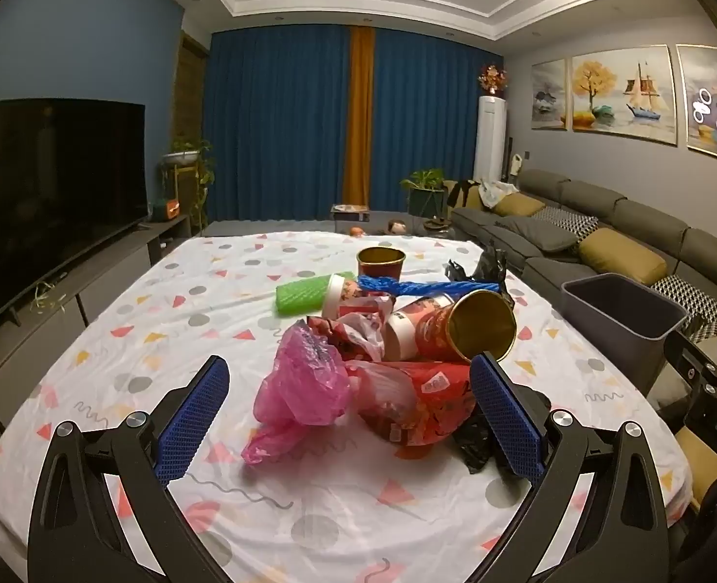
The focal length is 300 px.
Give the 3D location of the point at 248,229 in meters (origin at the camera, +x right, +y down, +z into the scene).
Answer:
(-1.187, -0.666, 3.009)

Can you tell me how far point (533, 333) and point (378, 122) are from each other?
127.58 inches

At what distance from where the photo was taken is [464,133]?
308.7cm

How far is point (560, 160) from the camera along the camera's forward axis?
2.184 meters

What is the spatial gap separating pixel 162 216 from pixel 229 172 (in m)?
1.508

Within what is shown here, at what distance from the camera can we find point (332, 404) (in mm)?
178

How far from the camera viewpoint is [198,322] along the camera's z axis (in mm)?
376

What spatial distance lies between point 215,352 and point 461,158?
3659 millimetres

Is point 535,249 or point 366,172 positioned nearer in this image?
point 535,249

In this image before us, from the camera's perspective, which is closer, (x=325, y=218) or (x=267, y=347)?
(x=267, y=347)

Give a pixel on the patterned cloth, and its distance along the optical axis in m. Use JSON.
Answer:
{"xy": [134, 336], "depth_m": 0.324}

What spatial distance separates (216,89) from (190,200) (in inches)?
65.83

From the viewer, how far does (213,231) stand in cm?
288.8

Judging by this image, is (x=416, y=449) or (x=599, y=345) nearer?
(x=416, y=449)

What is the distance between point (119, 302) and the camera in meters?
0.393

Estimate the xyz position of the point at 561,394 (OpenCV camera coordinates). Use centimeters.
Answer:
(24.6, 12.7, 28.2)

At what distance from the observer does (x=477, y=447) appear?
211 mm

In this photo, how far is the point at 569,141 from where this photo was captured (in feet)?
6.515
